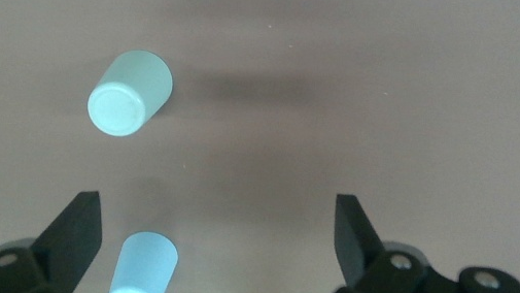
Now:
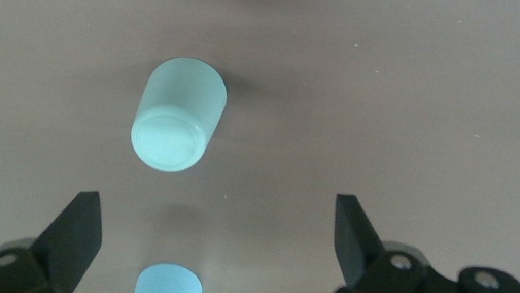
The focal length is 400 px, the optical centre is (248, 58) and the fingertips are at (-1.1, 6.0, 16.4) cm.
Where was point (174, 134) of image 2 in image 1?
[119, 104]
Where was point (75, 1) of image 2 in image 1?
[45, 13]
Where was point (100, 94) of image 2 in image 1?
[72, 86]
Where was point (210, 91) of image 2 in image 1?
[154, 73]
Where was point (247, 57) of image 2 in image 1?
[185, 45]
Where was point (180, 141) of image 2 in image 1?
[124, 109]
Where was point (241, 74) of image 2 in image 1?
[182, 60]
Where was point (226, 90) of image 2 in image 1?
[170, 73]
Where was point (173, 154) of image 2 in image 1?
[120, 120]
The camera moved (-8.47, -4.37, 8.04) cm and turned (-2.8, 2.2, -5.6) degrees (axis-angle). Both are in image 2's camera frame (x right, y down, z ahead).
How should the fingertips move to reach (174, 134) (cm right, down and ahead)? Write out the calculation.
Same point in image 1: (119, 104)
Lens distortion: small
Corrected for the turn = (119, 104) rotated by (2.8, -2.2, 5.6) degrees = (99, 71)
Parallax in x = 99 - 174 = -75 px
Pixels from centre = 99 - 248 = -149 px
Depth = (focal length * move right - pixels from centre * move ahead) / parallax = (400 * (-8.47) - (-149) * 8.04) / (-75) = (-3388 - (-1197.96)) / (-75) = -2190.04 / (-75) = 29.2 cm
Right of the camera = (x - centre x) * depth / focal length = (174 - 248) * 29.2 / 400 = -5.4 cm
Down from the camera = (y - centre y) * depth / focal length = (134 - 58) * 29.2 / 400 = 5.5 cm
Offset = (right, down, depth) - fingertips = (-5.4, 5.5, 29.2) - (-1.1, 6.0, 16.4) = (-4.3, -0.5, 12.8) cm
Between the fingers? no
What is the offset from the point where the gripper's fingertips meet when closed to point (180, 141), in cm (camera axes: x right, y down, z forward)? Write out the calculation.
Same point in image 1: (124, 109)
Lens distortion: small
Corrected for the turn = (124, 109) rotated by (2.8, -2.2, 5.6) degrees = (104, 77)
Parallax in x = 104 - 180 = -76 px
Pixels from centre = 104 - 248 = -144 px
Depth = (focal length * move right - pixels from centre * move ahead) / parallax = (400 * (-8.47) - (-144) * 8.04) / (-76) = (-3388 - (-1157.76)) / (-76) = -2230.24 / (-76) = 29.3 cm
Right of the camera = (x - centre x) * depth / focal length = (180 - 248) * 29.3 / 400 = -5.0 cm
Down from the camera = (y - centre y) * depth / focal length = (141 - 58) * 29.3 / 400 = 6.1 cm
Offset = (right, down, depth) - fingertips = (-5.0, 6.1, 29.3) - (-1.1, 6.0, 16.4) = (-3.9, 0.1, 12.9) cm
Between the fingers? no
